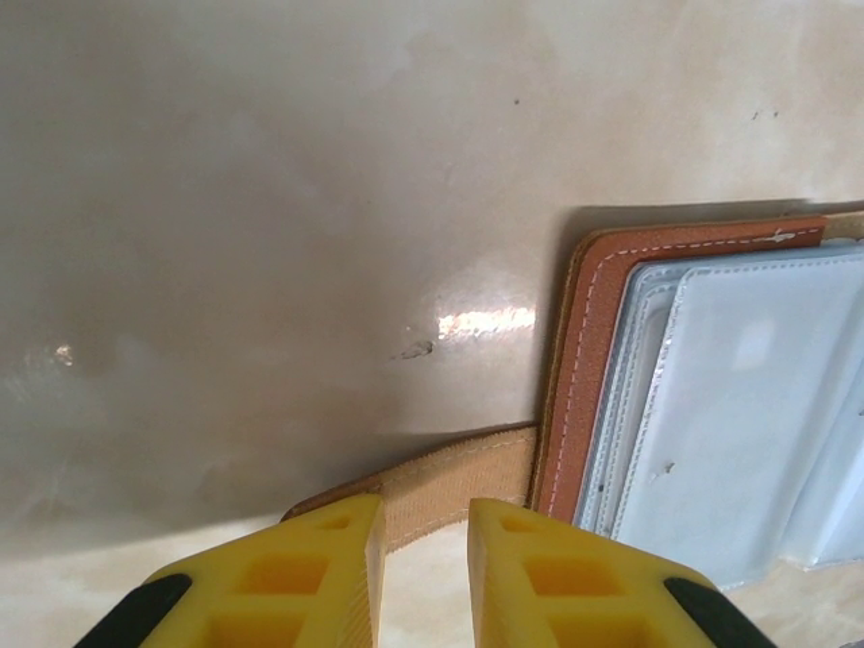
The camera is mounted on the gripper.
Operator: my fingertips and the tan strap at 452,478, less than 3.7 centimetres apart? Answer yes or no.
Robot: Yes
